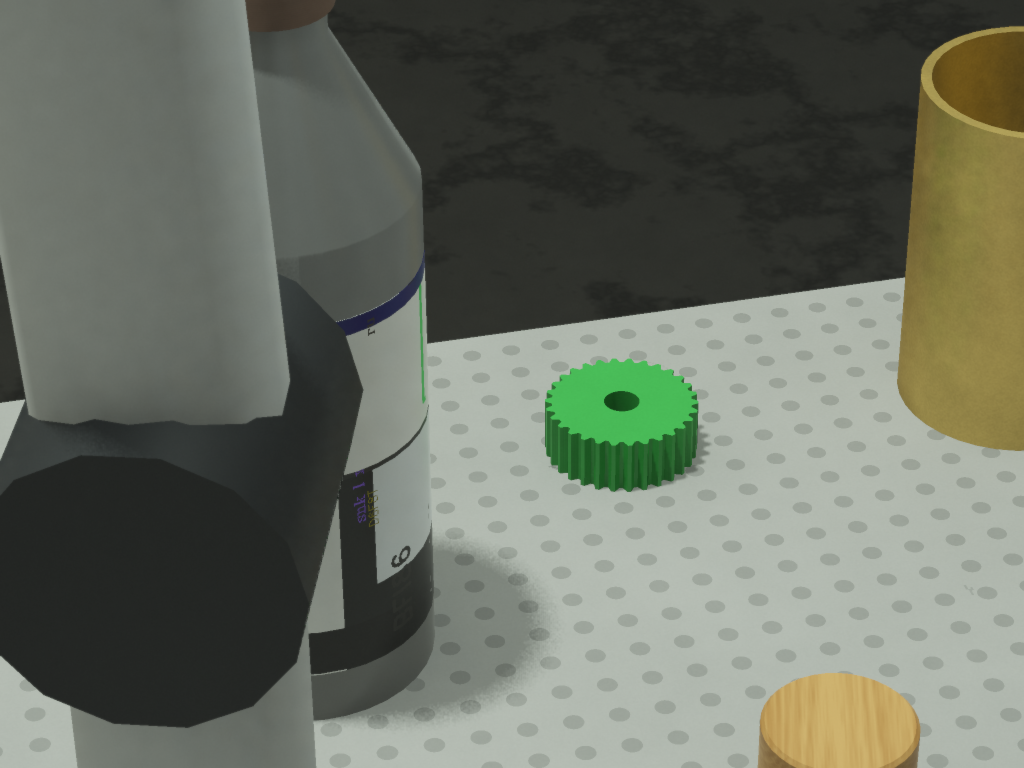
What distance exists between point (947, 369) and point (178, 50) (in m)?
0.396

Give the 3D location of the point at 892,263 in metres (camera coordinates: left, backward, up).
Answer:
(-0.305, -2.408, 0.097)

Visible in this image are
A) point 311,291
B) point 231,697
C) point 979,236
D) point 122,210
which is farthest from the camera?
point 979,236

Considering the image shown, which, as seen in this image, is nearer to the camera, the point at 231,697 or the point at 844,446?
the point at 231,697

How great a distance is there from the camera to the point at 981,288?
83.5cm

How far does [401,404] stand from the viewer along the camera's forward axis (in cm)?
72.9

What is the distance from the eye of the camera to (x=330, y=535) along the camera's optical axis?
735 mm

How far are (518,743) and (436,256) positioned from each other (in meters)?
1.675

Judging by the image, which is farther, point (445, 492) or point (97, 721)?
point (445, 492)

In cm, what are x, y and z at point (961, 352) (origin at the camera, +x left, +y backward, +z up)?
(-12.7, -85.0, 0.9)

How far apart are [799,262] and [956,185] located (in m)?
1.590

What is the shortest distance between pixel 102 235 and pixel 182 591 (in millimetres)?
71

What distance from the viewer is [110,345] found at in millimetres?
534

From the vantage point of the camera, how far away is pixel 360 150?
2.277ft

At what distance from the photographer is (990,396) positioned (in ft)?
2.799

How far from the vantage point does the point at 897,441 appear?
0.866 metres

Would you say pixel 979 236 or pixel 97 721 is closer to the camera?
pixel 97 721

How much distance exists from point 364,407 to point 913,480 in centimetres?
20.0

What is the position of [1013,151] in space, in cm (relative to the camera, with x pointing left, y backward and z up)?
(-13.5, -80.8, 6.2)

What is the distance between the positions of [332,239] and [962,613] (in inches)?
8.55

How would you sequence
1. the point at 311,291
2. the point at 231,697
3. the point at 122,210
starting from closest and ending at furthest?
1. the point at 122,210
2. the point at 231,697
3. the point at 311,291

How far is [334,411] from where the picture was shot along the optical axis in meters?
0.584

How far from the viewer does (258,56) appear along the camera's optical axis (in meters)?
0.682
